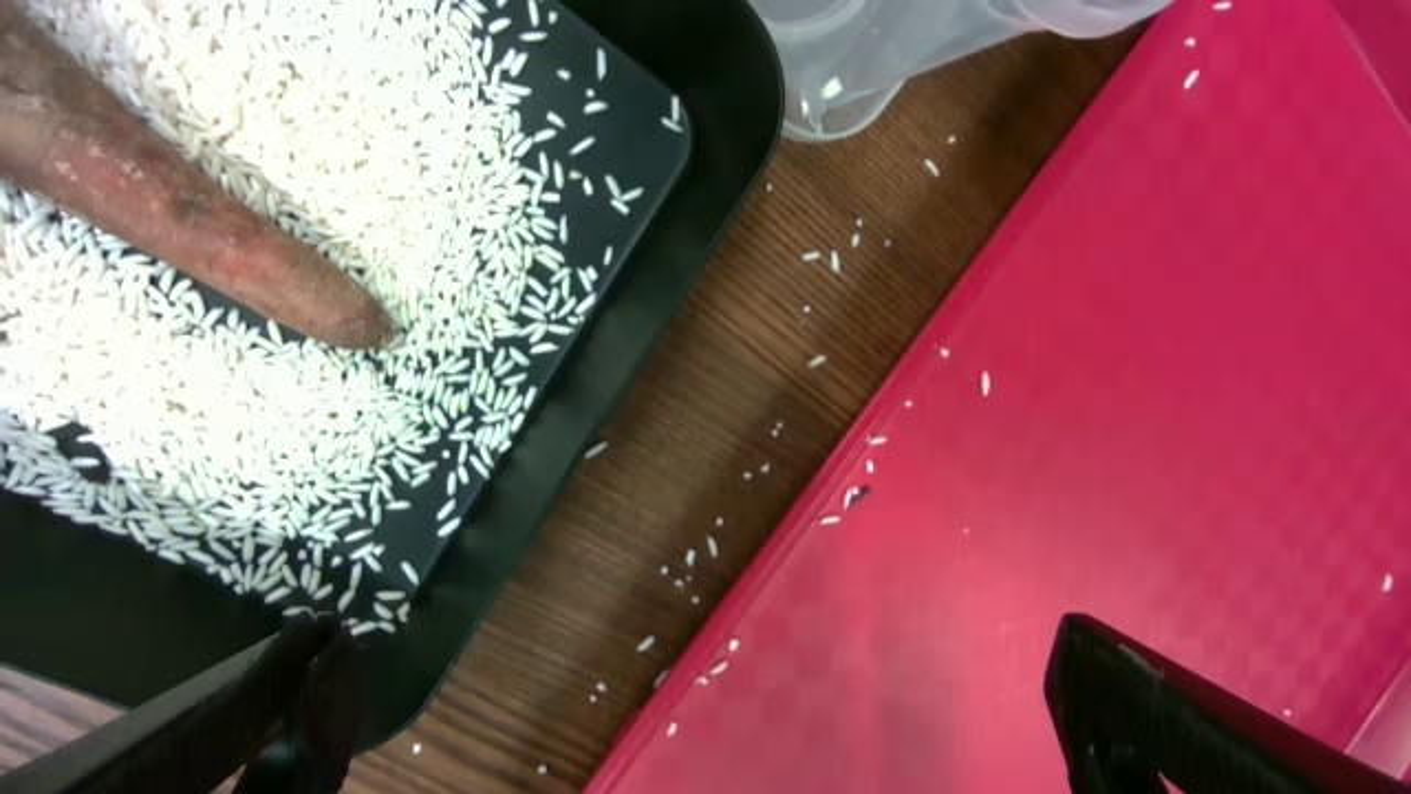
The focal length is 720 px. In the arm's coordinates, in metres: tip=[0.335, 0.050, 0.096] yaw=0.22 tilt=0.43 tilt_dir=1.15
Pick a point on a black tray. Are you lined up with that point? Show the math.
Black tray: pixel (120, 620)
Where the gripper would land: (599, 477)
Gap right in the image ≈ -0.107 m
Gap up in the image ≈ -0.022 m
Image right, in the arm's axes = (cos(yaw), sin(yaw)) = (cos(0.22), sin(0.22)) = (0.976, 0.218)
Image up, in the arm's axes = (-sin(yaw), cos(yaw)) = (-0.218, 0.976)
Move = gap right * image right + gap up * image up = -0.107 * (0.976, 0.218) + (-0.022) * (-0.218, 0.976) = (-0.100, -0.045) m
Goal = tip + move = (0.335, 0.050) + (-0.100, -0.045) = (0.235, 0.005) m
Distance to move = sqrt((-0.100)^2 + (-0.045)^2) = 0.110 m
Lined up (within 0.02 m)? 0.110 >= 0.02, so no
